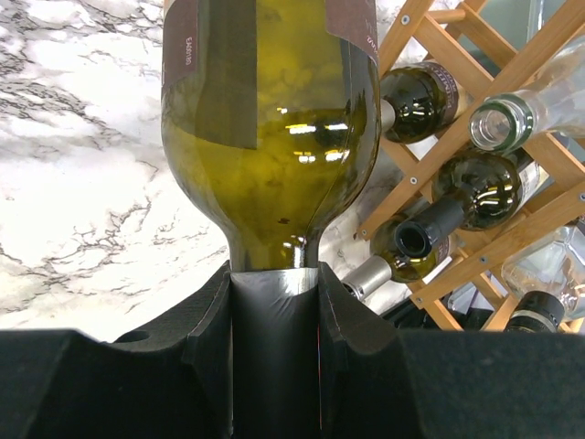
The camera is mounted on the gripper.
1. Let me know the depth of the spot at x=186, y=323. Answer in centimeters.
about 8.3 cm
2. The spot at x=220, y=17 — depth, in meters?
about 0.097 m
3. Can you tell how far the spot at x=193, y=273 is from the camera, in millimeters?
about 313 mm
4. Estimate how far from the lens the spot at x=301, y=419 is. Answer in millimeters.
about 103 mm
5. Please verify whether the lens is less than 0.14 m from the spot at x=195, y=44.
yes
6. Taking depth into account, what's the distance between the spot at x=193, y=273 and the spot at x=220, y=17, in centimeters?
about 24.8 cm
